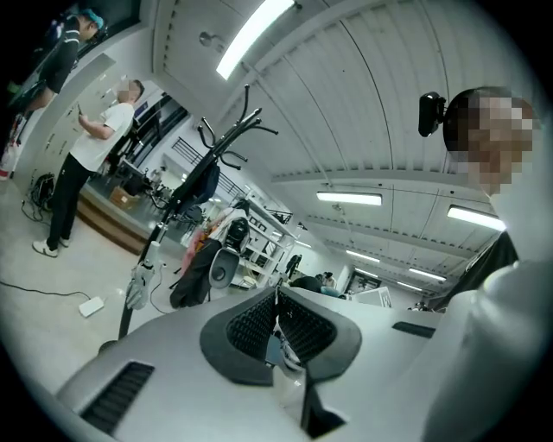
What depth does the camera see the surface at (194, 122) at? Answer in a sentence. I'd estimate 5.29 metres.
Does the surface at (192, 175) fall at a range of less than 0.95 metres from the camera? Yes
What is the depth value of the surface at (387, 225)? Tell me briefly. About 2.50 metres.
